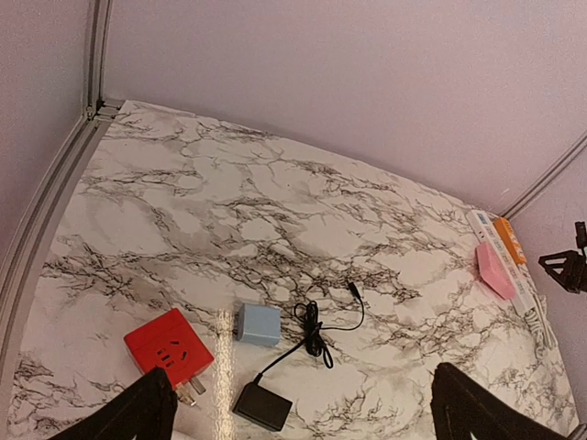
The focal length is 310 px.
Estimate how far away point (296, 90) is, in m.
0.535
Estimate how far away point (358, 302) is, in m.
0.427
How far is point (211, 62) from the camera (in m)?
0.472
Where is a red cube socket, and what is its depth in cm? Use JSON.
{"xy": [166, 343], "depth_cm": 23.5}
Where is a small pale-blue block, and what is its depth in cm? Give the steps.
Pixel: (260, 321)
Edge pixels: (238, 323), (280, 326)
Size in pixels = sqrt((280 - 238)^2 + (326 - 323)^2) = 42 px
Real size ≈ 4.5 cm
Distance from the camera = focal length * real size / size in pixels = 310 * 4.5 / 42 = 33.2 cm
